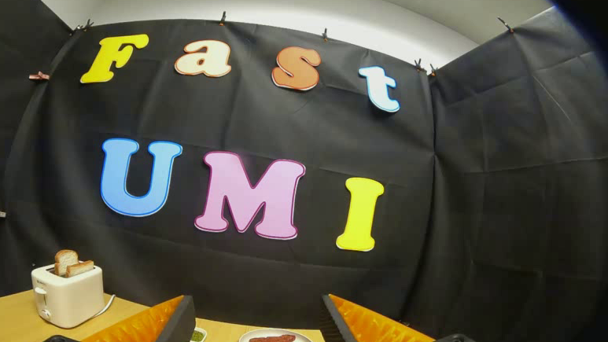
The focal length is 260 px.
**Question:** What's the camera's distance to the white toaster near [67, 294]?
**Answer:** about 32.6 cm

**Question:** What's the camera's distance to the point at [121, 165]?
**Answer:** about 75.2 cm

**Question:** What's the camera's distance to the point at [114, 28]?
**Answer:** about 88.8 cm

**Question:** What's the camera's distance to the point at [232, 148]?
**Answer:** about 84.5 cm

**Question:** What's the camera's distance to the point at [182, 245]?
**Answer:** about 73.3 cm

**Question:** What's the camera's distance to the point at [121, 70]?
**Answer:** about 83.9 cm

